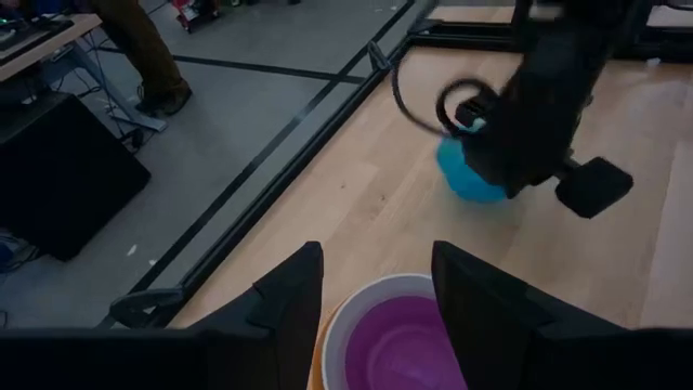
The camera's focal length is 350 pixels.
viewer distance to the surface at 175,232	5 ft
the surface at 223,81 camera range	8 ft
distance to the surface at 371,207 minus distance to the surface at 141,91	-6 ft
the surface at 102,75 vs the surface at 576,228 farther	the surface at 102,75
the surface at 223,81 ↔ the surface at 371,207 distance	8 ft
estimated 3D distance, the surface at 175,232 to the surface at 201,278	4 ft
